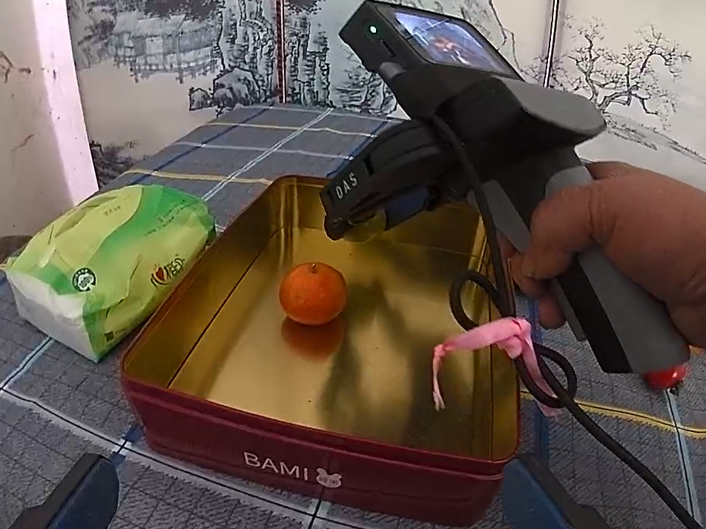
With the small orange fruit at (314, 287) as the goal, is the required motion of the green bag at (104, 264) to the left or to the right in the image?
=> right
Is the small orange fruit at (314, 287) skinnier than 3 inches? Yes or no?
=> Yes
